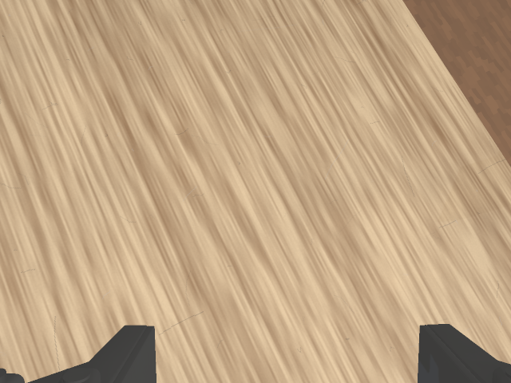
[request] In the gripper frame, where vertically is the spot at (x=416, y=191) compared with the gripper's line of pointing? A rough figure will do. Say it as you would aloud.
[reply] up twenty-nine millimetres
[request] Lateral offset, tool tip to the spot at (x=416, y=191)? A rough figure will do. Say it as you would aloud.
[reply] right sixty-nine millimetres
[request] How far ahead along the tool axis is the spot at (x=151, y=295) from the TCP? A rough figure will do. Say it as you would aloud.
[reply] sixty-seven millimetres
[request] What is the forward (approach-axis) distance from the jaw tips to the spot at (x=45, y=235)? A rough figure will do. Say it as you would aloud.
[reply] seventy millimetres
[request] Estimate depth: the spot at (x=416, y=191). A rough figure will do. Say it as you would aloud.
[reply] two hundred two millimetres
